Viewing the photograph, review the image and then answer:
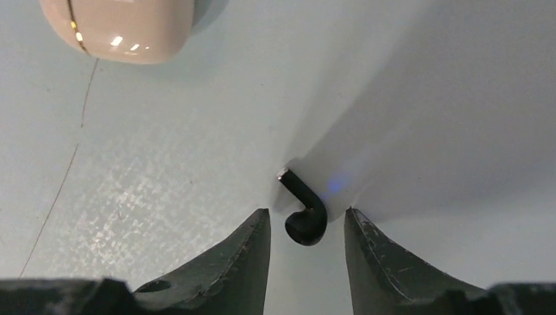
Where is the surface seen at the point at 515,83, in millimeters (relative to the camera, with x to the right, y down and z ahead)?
(77, -24, 114)

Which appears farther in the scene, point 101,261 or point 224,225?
point 101,261

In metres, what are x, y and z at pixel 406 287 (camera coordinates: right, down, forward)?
(0.025, 0.025, 0.068)

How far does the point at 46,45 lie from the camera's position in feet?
0.47

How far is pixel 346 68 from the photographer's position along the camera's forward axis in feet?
0.41

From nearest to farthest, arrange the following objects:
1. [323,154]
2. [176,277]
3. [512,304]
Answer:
[512,304]
[176,277]
[323,154]

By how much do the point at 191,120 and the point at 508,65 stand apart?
11.2 centimetres

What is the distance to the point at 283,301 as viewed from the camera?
17.7cm

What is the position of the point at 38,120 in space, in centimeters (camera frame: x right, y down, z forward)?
(-9.8, -1.5, 16.0)

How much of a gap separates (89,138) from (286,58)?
90 millimetres

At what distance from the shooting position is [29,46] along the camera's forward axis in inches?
5.74

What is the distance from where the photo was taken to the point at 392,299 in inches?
2.50

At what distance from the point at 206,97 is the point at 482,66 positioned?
95 millimetres

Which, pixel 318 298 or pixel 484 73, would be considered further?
pixel 318 298

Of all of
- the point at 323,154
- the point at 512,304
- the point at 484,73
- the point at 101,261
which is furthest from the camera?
the point at 101,261

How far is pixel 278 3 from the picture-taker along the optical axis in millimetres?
120

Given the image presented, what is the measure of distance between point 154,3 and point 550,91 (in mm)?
124

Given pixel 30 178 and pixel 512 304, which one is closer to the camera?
pixel 512 304

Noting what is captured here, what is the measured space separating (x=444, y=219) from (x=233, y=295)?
0.10 meters

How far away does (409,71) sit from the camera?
0.392 feet

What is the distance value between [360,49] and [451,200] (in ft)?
0.22

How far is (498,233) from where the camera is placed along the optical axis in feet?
0.45

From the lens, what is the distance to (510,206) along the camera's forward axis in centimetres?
13.2
